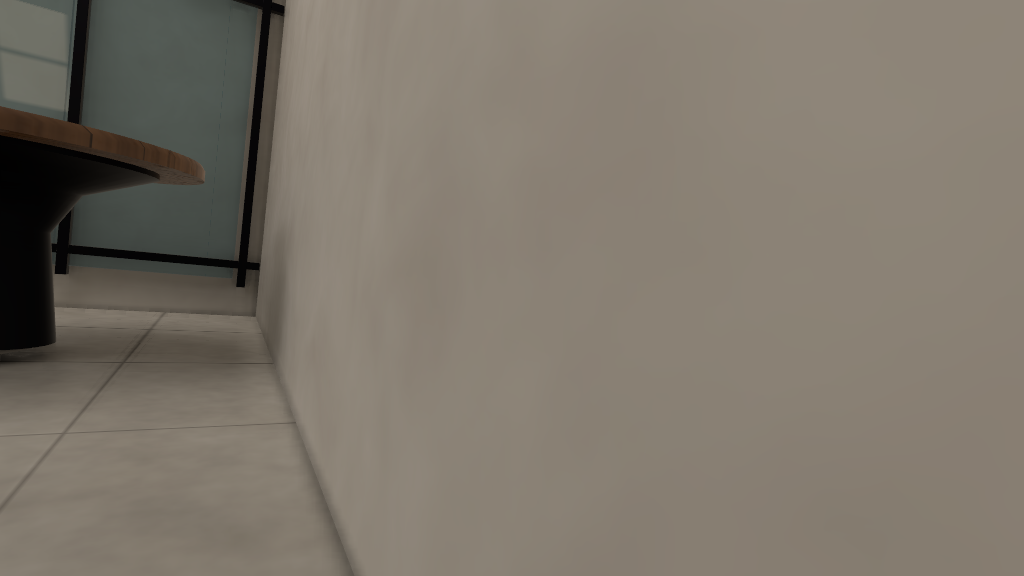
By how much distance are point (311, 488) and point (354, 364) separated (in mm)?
356

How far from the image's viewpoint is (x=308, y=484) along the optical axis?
1.080 meters

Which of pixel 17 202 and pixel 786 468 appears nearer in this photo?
pixel 786 468

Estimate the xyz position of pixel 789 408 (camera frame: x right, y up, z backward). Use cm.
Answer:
(11.8, -5.1, -21.7)

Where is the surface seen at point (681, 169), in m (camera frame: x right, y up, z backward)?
(0.093, 0.065, -0.280)

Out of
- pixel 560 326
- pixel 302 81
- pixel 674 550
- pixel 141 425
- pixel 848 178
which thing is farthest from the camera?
pixel 302 81

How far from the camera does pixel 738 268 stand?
244 mm

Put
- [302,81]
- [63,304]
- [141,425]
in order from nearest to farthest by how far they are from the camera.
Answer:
[141,425] → [302,81] → [63,304]

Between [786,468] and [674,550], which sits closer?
[786,468]

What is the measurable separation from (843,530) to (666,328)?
0.388ft

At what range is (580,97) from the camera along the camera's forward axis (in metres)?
0.369

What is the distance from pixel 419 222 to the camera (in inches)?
25.85

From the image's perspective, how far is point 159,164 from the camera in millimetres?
1693

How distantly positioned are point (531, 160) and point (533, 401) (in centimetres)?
19.5

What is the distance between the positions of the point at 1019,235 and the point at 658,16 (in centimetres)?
21.9

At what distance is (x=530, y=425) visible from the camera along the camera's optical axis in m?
0.391

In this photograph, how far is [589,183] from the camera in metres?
0.351

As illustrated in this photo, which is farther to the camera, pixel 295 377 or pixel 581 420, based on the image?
pixel 295 377

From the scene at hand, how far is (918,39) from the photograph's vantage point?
0.612 feet

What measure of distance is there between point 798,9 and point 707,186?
0.085 m

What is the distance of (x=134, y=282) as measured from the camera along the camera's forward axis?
3.120m

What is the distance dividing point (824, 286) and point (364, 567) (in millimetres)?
756

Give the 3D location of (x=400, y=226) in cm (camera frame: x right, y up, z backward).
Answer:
(-15.9, 8.8, -72.7)
